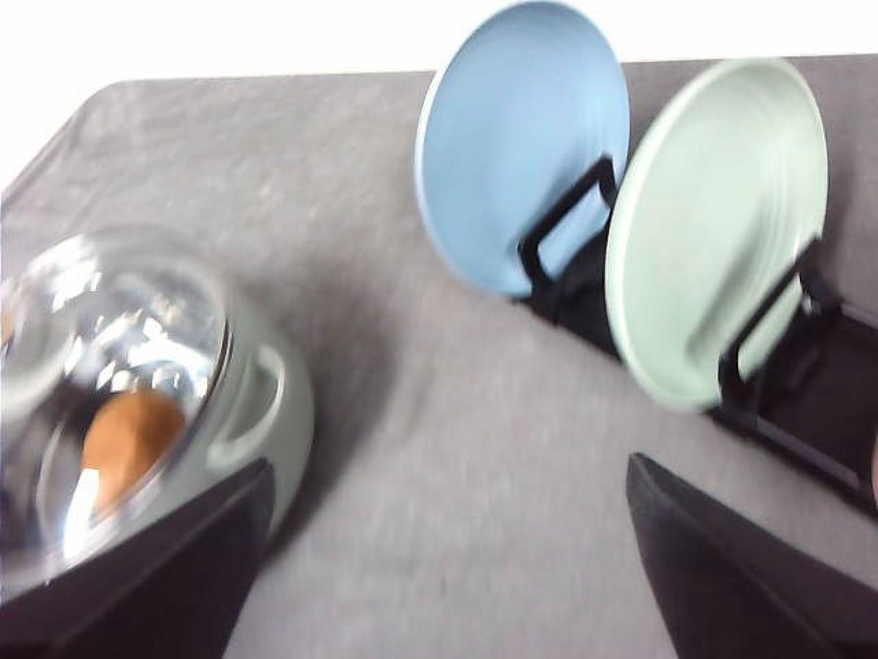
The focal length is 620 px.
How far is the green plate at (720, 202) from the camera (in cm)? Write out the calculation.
True span: about 18.8 cm
Edges: (625, 361), (798, 74)
Apparent span = sqrt((798 - 625)^2 + (361 - 74)^2) = 335 px
Distance from the camera = focal length * true span / apparent span = 620 * 18.8 / 335 = 34.8 cm
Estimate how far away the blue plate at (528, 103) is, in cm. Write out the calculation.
True span: about 19.1 cm
Edges: (435, 243), (601, 36)
Apparent span = sqrt((601 - 435)^2 + (243 - 36)^2) = 265 px
Distance from the camera = focal length * true span / apparent span = 620 * 19.1 / 265 = 44.7 cm
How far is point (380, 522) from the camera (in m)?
0.438
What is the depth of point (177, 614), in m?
0.087
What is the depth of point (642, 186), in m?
0.315
